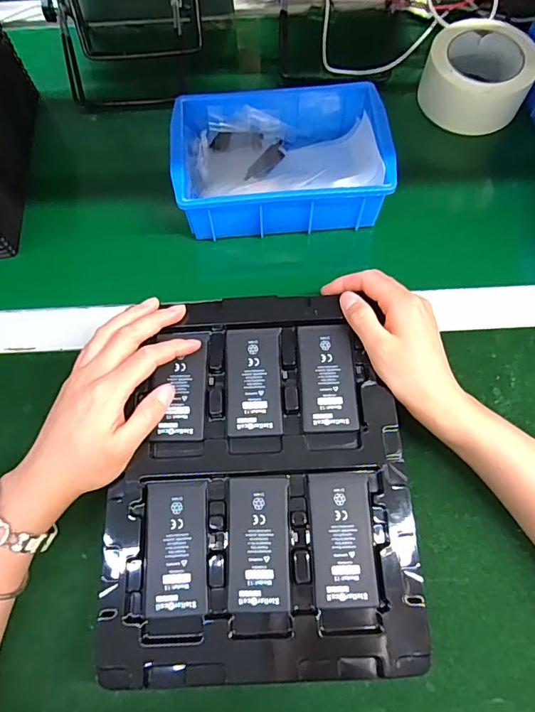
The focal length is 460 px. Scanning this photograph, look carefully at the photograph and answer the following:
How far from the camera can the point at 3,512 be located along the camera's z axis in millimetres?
319

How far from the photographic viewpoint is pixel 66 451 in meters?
0.326

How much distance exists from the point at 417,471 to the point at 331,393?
3.87 inches

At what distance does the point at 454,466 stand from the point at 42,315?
15.48 inches

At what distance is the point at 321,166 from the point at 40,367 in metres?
0.336

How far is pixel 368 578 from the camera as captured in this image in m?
0.315

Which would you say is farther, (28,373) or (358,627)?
(28,373)

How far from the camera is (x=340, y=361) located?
37.1 cm

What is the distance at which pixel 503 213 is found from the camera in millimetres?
496

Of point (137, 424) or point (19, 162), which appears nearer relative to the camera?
point (137, 424)

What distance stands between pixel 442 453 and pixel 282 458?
0.138 metres

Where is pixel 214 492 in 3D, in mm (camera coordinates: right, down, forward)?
(-39, 101, 340)

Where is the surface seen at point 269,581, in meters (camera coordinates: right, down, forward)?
(0.002, 0.156, 0.318)

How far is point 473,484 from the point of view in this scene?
370 mm

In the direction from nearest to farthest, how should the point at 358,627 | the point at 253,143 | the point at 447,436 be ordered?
the point at 358,627 < the point at 447,436 < the point at 253,143

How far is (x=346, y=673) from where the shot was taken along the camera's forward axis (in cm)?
29.6

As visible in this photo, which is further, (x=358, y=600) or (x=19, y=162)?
(x=19, y=162)

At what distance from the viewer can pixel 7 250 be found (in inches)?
17.98

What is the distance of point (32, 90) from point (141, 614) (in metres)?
0.557

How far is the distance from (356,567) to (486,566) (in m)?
0.112

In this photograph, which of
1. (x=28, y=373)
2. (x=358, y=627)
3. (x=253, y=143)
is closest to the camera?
(x=358, y=627)

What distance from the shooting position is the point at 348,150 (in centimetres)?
46.8

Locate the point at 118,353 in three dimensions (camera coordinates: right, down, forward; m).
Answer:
(-0.113, -0.002, 0.351)
